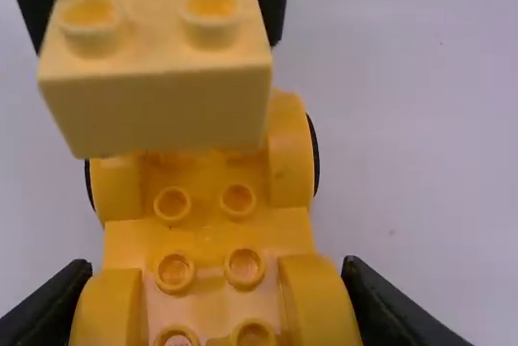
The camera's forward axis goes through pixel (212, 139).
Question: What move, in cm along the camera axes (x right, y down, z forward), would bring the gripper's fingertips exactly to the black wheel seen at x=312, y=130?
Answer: (2.6, -3.7, 0.9)

